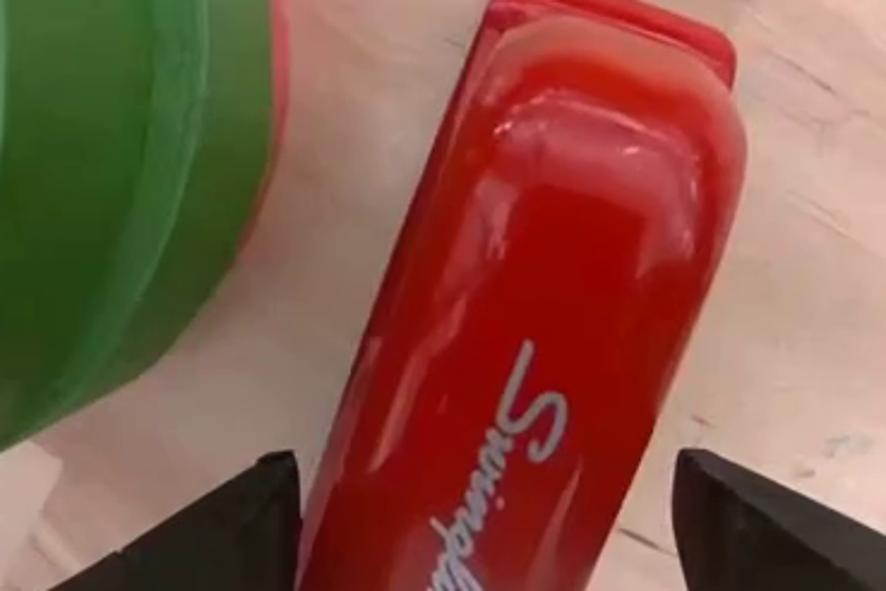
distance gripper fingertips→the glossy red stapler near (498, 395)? 3.6cm
